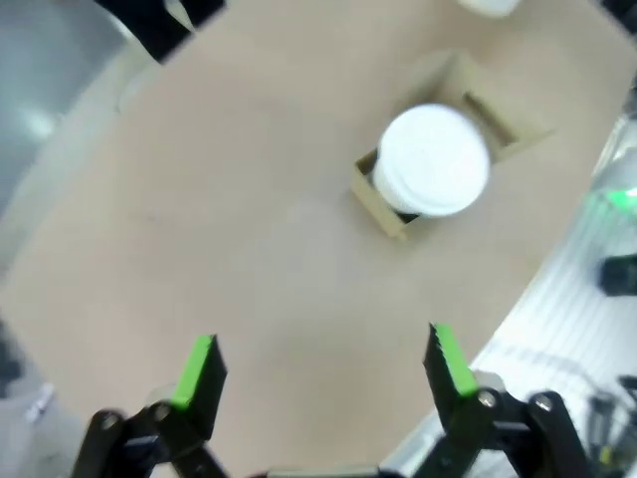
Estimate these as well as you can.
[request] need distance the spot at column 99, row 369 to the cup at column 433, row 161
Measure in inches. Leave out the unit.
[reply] 19.3
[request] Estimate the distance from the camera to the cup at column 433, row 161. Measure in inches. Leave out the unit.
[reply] 10.4
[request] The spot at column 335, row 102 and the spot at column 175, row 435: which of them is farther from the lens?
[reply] spot at column 335, row 102
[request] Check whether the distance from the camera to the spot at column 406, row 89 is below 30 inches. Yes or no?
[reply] yes
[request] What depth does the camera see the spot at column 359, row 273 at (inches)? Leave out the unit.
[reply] 17.0
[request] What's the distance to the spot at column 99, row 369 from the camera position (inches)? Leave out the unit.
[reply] 16.6
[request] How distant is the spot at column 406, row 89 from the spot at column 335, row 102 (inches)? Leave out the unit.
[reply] 4.0
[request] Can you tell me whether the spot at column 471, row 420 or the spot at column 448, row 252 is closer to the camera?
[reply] spot at column 471, row 420
